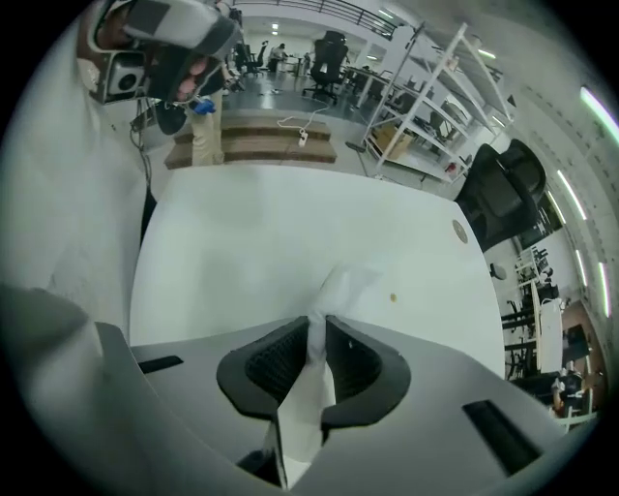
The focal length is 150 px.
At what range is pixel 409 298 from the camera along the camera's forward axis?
0.469ft

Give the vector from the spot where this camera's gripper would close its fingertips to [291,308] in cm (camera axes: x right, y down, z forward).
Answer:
(-1.3, -0.2, 1.0)

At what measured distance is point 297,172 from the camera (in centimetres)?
18.2

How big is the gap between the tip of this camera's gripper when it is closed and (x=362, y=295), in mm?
60

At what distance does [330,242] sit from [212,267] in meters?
0.116

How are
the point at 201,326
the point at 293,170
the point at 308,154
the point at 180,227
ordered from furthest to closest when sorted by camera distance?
1. the point at 308,154
2. the point at 293,170
3. the point at 180,227
4. the point at 201,326

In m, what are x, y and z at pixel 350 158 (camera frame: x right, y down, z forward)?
(0.433, -1.110, 1.640)

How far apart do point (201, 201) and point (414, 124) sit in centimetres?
236.3

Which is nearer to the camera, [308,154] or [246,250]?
[246,250]

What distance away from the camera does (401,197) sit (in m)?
0.218

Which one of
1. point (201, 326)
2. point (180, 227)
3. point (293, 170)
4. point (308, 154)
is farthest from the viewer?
point (308, 154)

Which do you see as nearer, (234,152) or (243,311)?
(243,311)

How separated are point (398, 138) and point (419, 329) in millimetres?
2021

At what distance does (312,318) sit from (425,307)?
13.7 centimetres

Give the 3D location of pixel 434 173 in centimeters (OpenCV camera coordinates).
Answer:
(210.1, -129.7, 200.2)

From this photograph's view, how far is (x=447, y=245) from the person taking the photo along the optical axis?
0.202 meters

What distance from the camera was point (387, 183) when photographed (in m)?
0.223

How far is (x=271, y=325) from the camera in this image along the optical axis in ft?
0.346

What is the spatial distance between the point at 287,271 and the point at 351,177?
166mm

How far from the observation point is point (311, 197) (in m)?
0.170

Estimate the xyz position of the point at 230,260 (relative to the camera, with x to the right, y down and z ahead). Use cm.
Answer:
(-7.7, 1.2, 12.1)

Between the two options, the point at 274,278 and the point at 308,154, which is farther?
the point at 308,154

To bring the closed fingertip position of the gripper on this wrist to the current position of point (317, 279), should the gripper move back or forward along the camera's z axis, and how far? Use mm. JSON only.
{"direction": "forward", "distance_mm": 25}

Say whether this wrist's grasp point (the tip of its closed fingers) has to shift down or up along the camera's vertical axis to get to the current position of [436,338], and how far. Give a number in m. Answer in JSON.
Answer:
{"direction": "down", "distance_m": 0.057}

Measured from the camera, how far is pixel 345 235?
0.518 ft

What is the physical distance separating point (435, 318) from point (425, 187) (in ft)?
8.523

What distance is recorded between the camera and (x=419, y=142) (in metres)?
2.273
